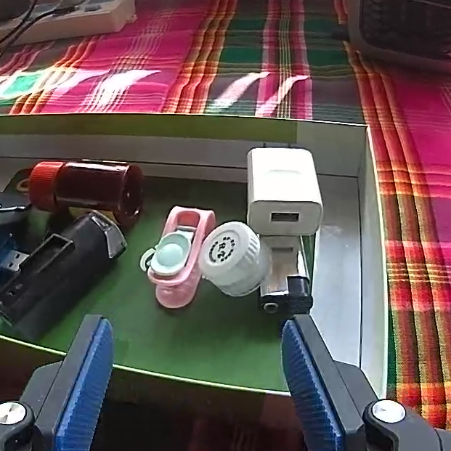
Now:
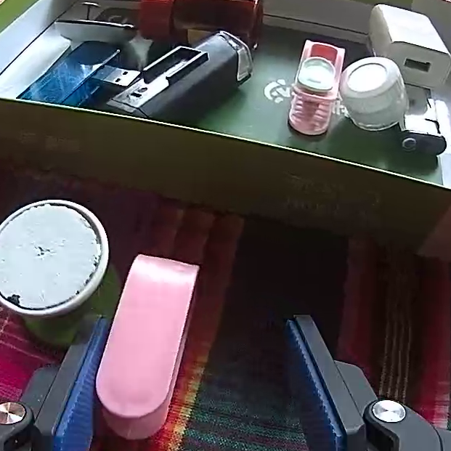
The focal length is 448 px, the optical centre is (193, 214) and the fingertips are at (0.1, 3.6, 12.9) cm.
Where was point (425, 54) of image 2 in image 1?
[292, 207]
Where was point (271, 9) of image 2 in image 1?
[161, 158]
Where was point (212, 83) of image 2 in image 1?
[83, 267]
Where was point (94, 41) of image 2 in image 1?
out of view
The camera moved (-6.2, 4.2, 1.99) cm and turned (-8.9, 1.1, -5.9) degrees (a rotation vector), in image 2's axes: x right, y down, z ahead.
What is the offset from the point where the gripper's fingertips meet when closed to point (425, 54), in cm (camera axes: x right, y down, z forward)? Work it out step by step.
In image 1: (292, 207)
Lens distortion: too large to triangulate
Depth: about 16.9 cm
Right of the camera: about 10.2 cm
Down from the camera: about -7.0 cm
From the fingertips = (right, down, depth) - fingertips = (10.2, -7.0, 16.9) - (0.1, 3.6, 12.9) = (10.1, -10.6, 4.0) cm
If I closed now, would that point be between the fingertips? no
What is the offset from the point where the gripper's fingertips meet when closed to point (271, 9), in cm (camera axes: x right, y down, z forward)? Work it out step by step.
In image 1: (161, 158)
Lens distortion: too large to triangulate
Depth: about 23.1 cm
Right of the camera: about 4.4 cm
Down from the camera: about -11.5 cm
From the fingertips = (right, down, depth) - fingertips = (4.4, -11.5, 23.1) - (0.1, 3.6, 12.9) = (4.3, -15.1, 10.2) cm
If I closed now, would that point be between the fingertips? no
